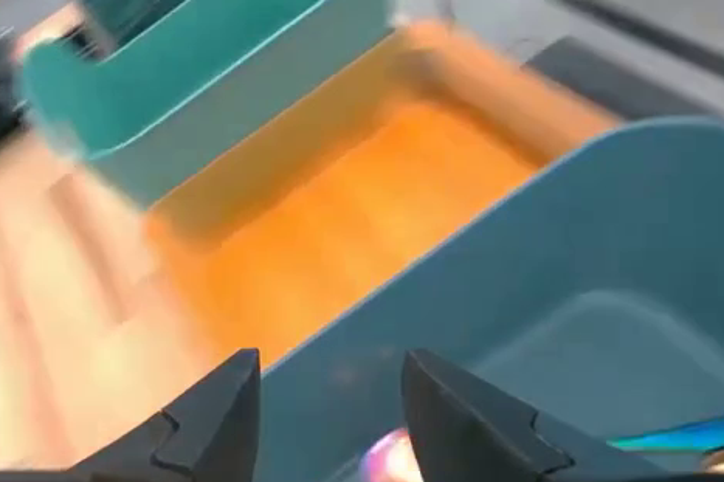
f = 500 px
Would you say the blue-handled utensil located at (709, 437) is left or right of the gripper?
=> right
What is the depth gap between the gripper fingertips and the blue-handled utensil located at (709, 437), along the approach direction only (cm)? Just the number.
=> 10.7
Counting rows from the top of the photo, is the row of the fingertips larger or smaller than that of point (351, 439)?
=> smaller
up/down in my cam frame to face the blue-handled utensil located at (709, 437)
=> down
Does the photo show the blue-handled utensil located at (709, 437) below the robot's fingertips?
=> yes
